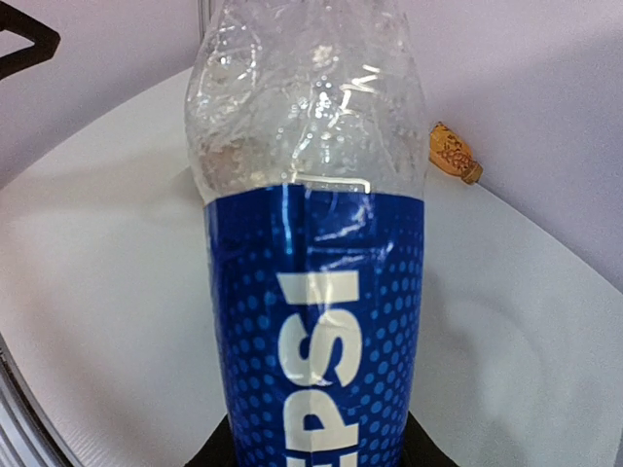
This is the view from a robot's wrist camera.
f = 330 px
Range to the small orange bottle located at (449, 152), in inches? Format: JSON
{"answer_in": 20.1}

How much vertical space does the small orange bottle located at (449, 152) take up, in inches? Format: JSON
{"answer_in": 2.6}

